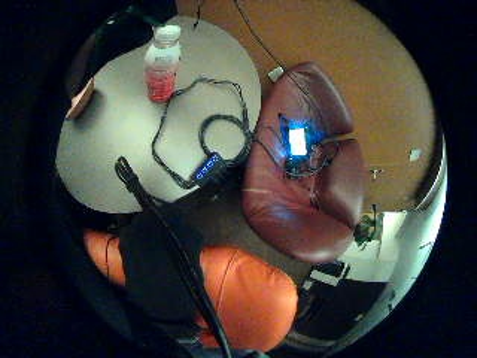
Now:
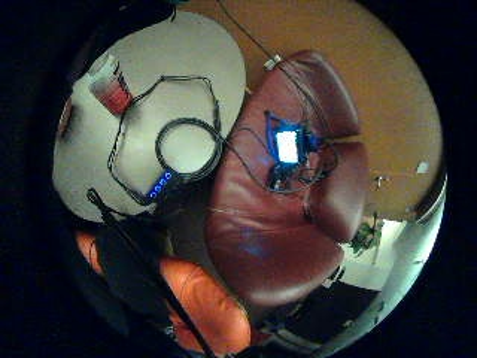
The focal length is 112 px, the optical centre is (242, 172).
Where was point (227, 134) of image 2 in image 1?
[253, 131]
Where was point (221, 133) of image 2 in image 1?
[249, 129]
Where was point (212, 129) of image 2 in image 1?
[242, 125]
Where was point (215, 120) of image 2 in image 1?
[244, 118]
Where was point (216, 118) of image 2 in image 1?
[246, 117]
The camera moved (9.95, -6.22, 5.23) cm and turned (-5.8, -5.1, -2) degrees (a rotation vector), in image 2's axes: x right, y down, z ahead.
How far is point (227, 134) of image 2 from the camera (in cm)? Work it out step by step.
Match in image 1: (253, 131)
Lens distortion: small
Corrected for the turn = (253, 131) rotated by (5.8, 5.1, 2) degrees = (266, 118)
Disparity in x = 266 - 227 = 39 px
Pixels from centre = 266 - 242 = 24 px
Depth = (focal length * move right - pixels from centre * move ahead) / disparity = (112 * 9.95 - 24 * 5.23) / 39 = (1114.4 - 125.52) / 39 = 988.88 / 39 = 25.4 cm
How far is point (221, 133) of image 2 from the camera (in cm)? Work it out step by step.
Match in image 1: (249, 129)
Lens distortion: small
Corrected for the turn = (249, 129) rotated by (5.8, 5.1, 2) degrees = (261, 115)
Disparity in x = 261 - 221 = 40 px
Pixels from centre = 261 - 242 = 19 px
Depth = (focal length * move right - pixels from centre * move ahead) / disparity = (112 * 9.95 - 19 * 5.23) / 40 = (1114.4 - 99.37) / 40 = 1015.03 / 40 = 25.4 cm
